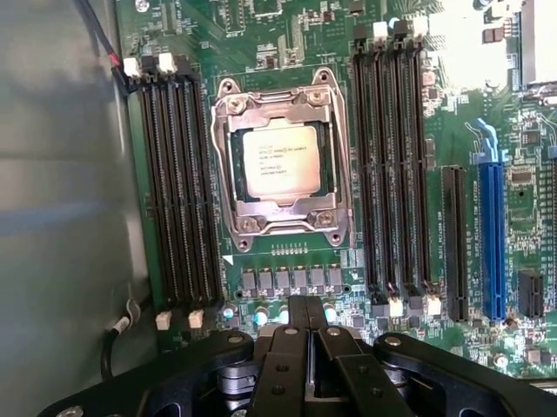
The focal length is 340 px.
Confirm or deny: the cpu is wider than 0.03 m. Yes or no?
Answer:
yes
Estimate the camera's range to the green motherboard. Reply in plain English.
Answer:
From the viewpoint of this photo, the green motherboard is 0.194 m away.
